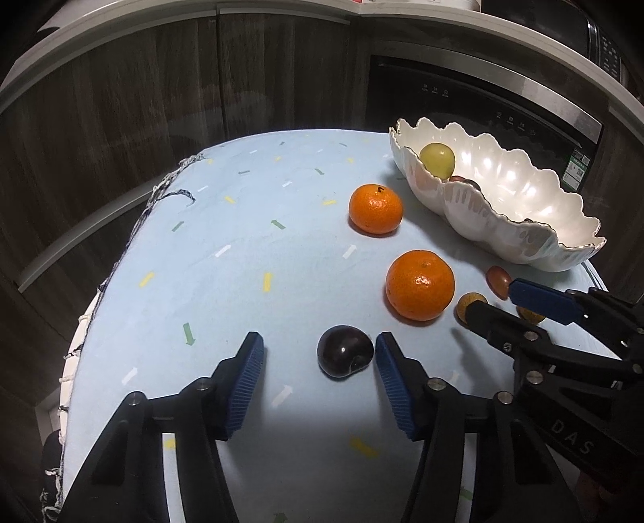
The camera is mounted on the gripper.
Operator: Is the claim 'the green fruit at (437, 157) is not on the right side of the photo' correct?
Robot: No.
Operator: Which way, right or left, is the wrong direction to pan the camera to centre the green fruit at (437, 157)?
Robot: Left.
